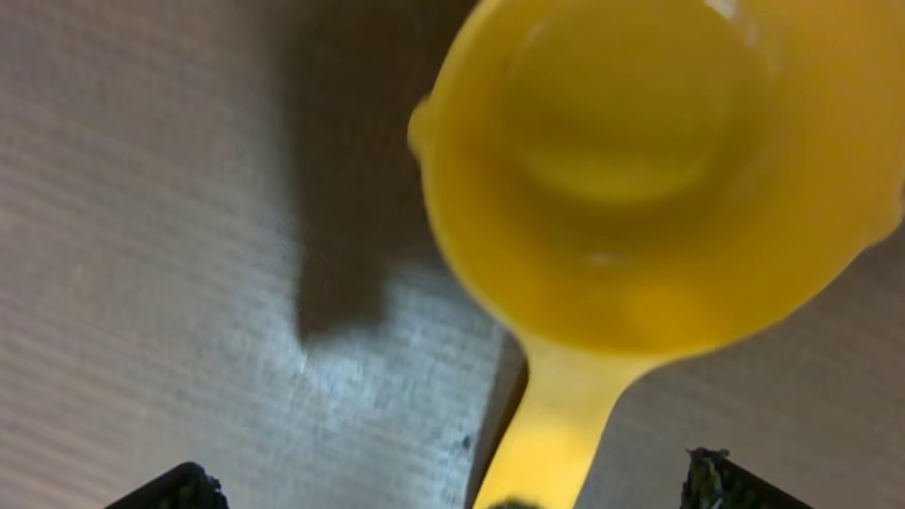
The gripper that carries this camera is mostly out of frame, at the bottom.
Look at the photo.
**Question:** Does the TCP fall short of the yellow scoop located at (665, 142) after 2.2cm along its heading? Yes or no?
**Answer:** yes

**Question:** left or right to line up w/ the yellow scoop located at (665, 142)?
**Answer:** right

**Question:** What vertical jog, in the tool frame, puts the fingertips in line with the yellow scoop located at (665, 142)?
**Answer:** 5.4cm up

